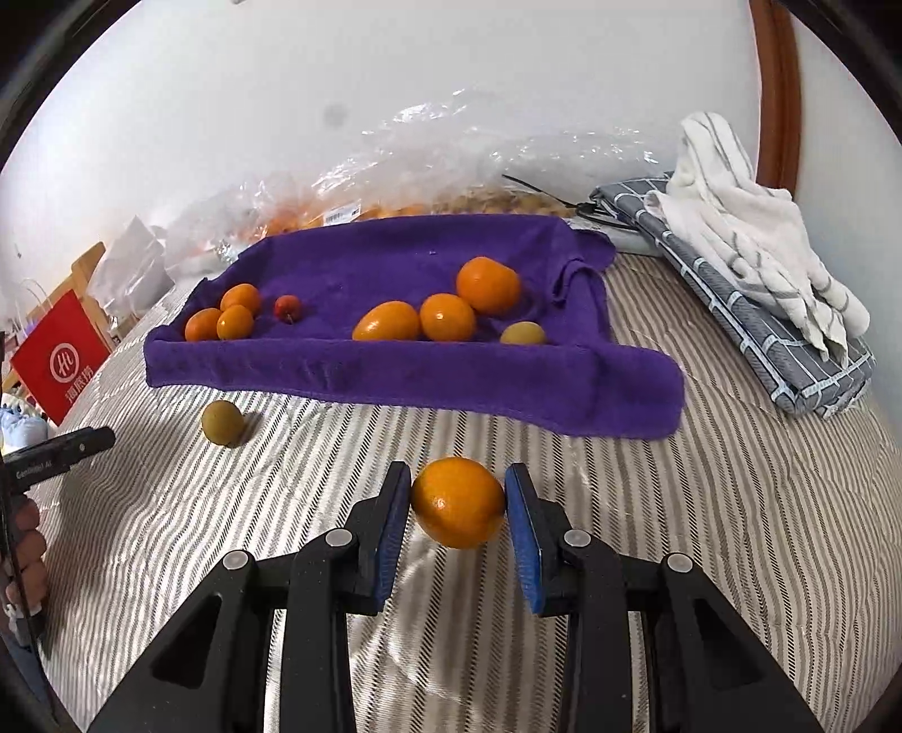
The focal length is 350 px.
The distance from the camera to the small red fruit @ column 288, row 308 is 246 millimetres.
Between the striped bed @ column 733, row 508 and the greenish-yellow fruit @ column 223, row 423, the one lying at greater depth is the greenish-yellow fruit.
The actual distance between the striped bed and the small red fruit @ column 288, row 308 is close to 317 millimetres.
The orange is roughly 33 millimetres across.
